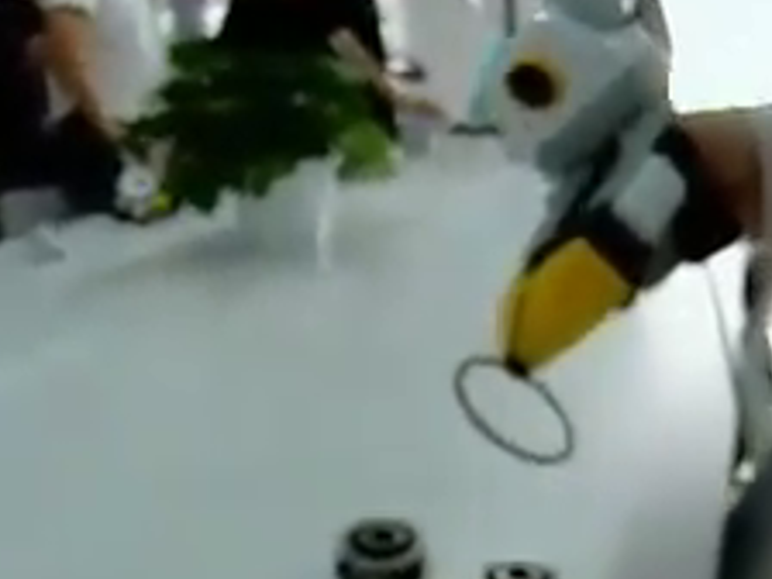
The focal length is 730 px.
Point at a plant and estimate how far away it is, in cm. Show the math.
Position in the image: (236, 122)
Endpoints: (129, 141), (369, 92)
Apparent span = √((369 − 129)² + (141 − 92)²) = 245 px
True span ≈ 32.6 cm
Depth = focal length × true span ÷ apparent span = 730 × 32.6 ÷ 245 = 97.1 cm
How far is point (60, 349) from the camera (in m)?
0.677
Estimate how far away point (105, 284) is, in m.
0.891
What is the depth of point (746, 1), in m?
4.188
